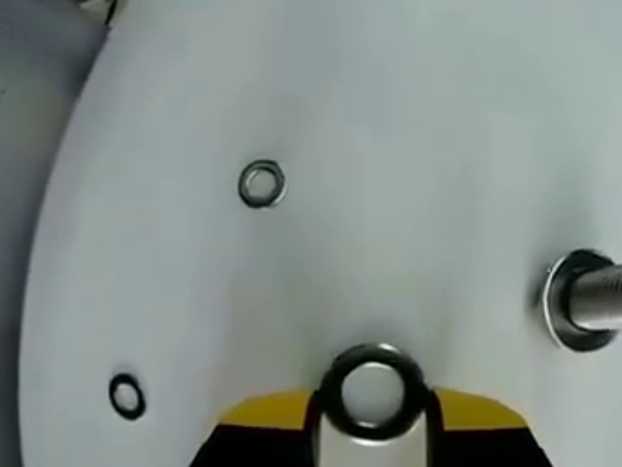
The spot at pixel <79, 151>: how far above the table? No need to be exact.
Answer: It's 0 cm up.
